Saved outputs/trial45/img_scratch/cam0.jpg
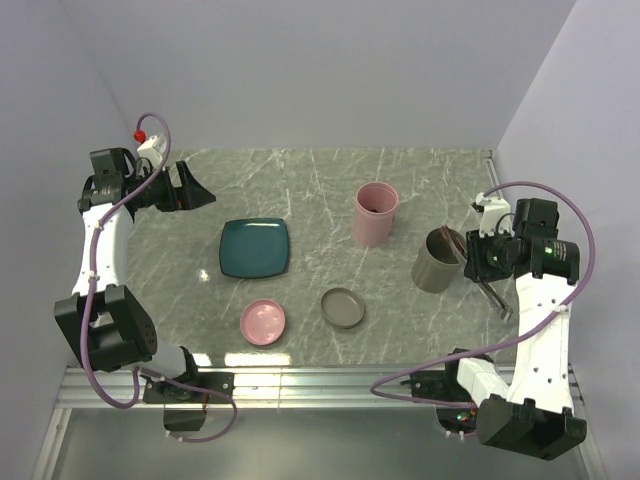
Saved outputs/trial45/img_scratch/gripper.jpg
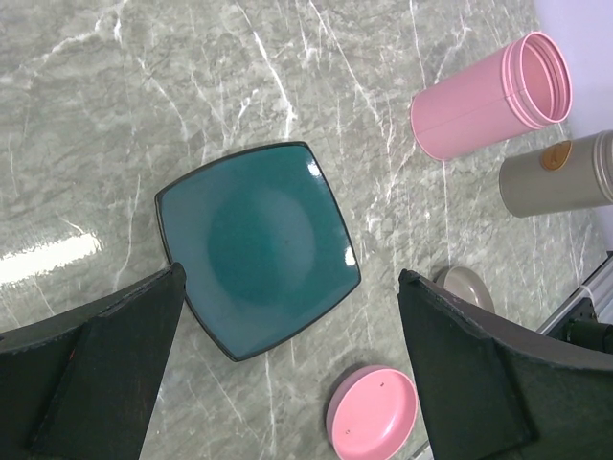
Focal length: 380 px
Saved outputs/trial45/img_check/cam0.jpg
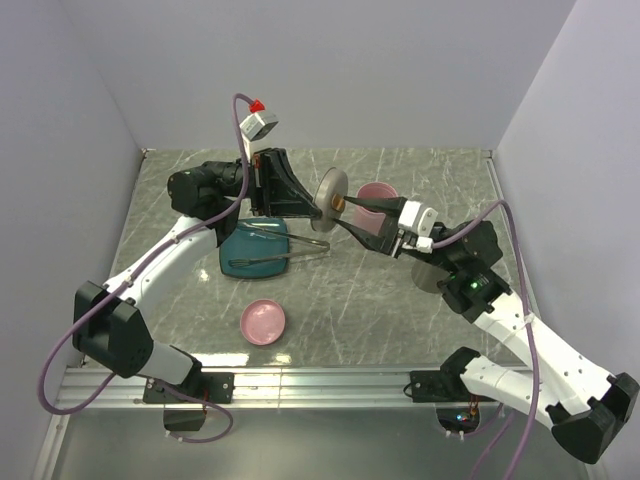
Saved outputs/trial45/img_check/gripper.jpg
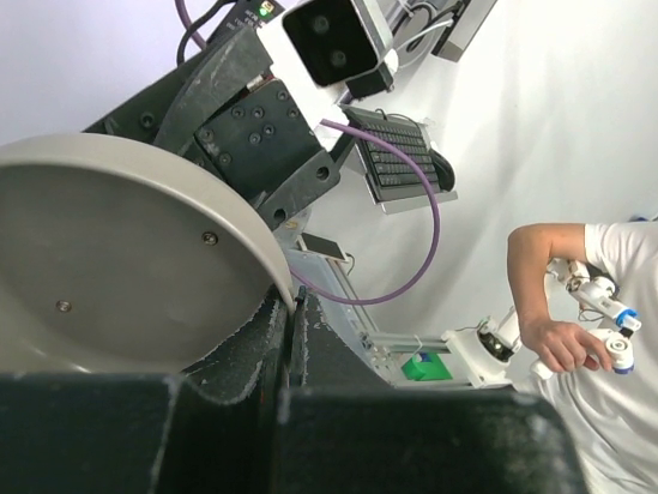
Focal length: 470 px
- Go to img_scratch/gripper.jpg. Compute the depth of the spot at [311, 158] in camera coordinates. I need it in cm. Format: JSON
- {"estimate_cm": 40.2}
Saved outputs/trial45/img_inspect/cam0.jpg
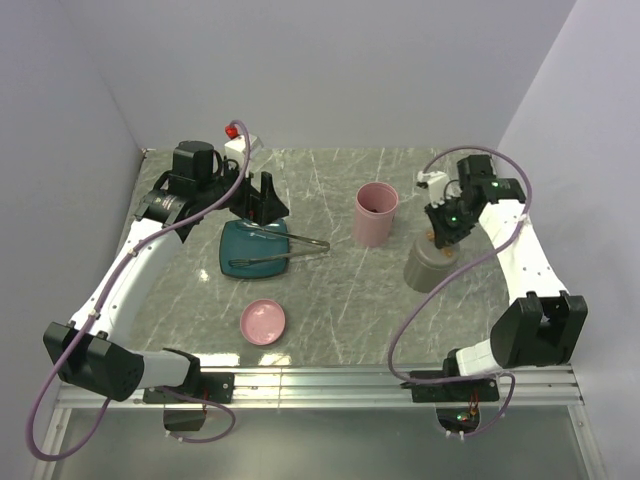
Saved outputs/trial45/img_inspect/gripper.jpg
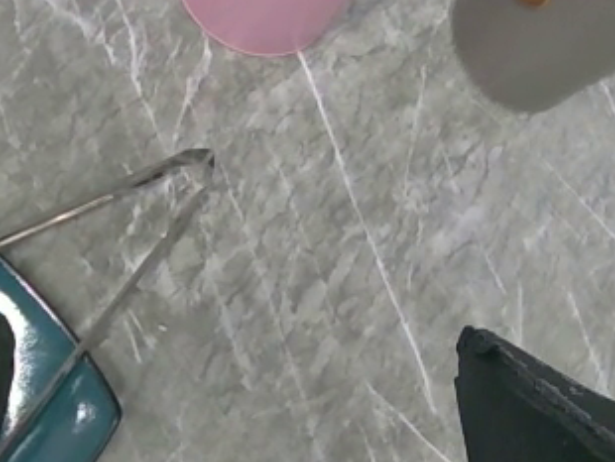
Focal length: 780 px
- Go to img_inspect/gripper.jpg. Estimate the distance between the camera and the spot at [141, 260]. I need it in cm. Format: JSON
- {"estimate_cm": 42.5}
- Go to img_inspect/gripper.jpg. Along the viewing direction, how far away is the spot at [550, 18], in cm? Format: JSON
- {"estimate_cm": 46.0}
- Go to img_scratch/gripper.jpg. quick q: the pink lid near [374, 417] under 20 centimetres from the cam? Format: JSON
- {"estimate": false}
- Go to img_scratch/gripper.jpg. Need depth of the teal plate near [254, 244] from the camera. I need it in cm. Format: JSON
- {"estimate_cm": 36.9}
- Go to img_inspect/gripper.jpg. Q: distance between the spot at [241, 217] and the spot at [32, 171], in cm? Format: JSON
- {"estimate_cm": 11.9}
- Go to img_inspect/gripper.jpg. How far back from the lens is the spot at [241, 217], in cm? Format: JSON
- {"estimate_cm": 45.2}
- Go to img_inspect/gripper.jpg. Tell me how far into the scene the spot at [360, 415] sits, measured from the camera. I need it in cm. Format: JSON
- {"estimate_cm": 45.5}
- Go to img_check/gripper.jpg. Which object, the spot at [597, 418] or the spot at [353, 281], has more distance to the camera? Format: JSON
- {"estimate": "spot at [353, 281]"}
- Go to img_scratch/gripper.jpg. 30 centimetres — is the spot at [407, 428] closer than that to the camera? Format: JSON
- {"estimate": false}
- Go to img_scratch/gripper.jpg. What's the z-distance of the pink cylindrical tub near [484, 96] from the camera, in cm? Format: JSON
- {"estimate_cm": 42.6}
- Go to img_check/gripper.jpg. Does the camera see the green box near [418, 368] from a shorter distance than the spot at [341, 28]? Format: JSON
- {"estimate": false}
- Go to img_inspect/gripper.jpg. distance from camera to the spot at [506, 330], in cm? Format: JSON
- {"estimate_cm": 50.6}
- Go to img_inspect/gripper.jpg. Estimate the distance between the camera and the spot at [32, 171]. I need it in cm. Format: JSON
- {"estimate_cm": 41.1}
